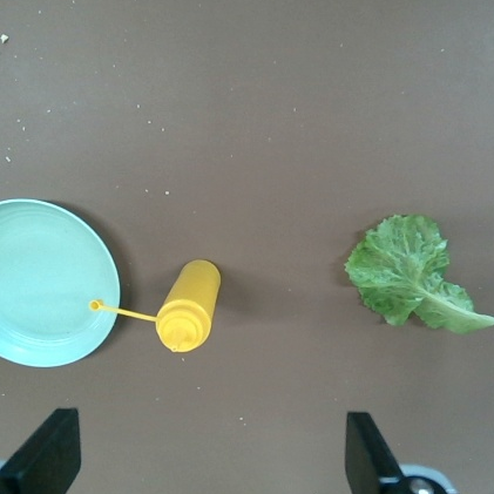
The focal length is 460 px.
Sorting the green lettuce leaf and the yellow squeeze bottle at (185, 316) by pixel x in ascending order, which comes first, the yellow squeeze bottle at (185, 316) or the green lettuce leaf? the yellow squeeze bottle
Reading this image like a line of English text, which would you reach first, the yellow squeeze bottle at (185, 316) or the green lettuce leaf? the yellow squeeze bottle
